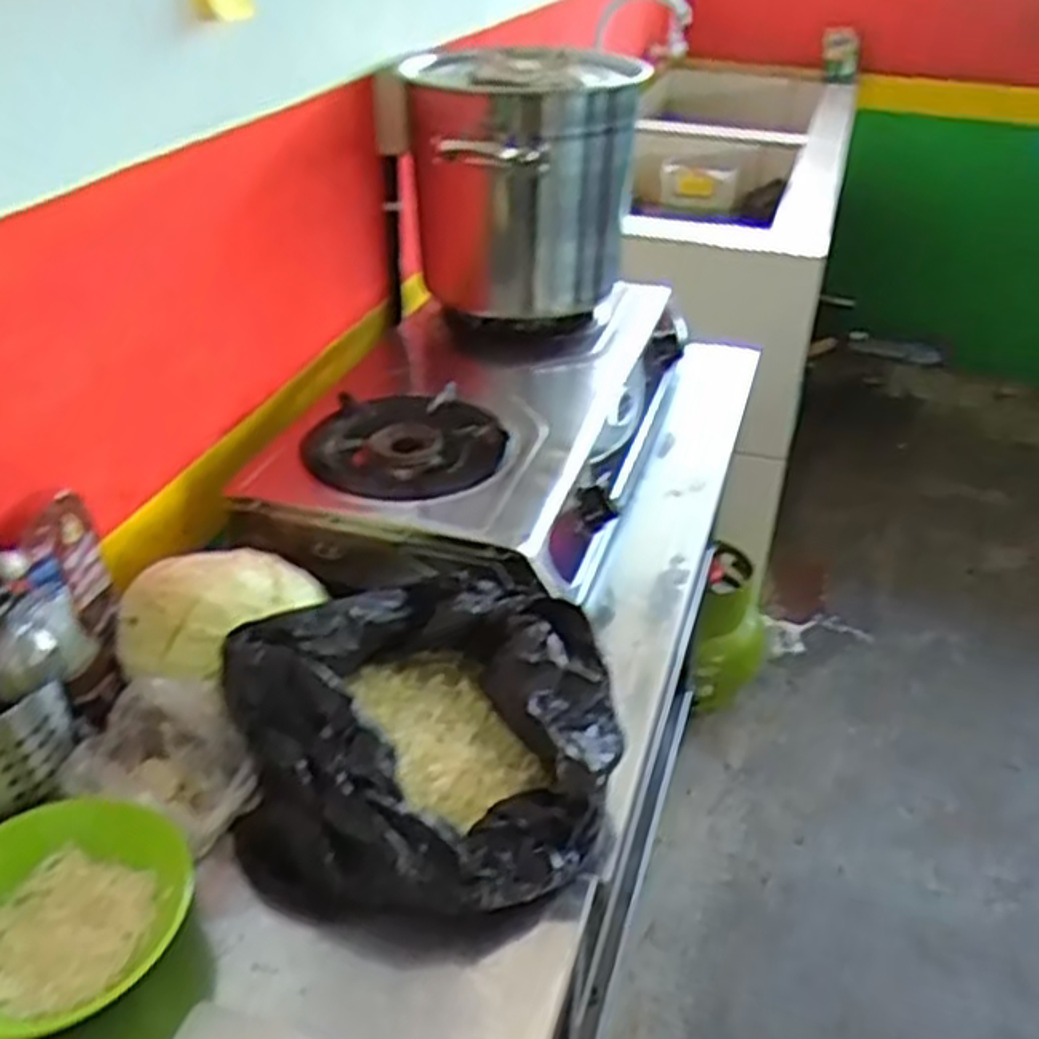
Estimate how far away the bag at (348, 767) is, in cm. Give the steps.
Endpoints: (234, 724), (620, 724)
True span ≈ 30.1 cm
Span in the image = 620 − 234 = 386 px
Focal length ≈ 1000 px
Distance from the camera = focal length × true span / span in the image = 1000 × 30.1 / 386 = 78.0 cm
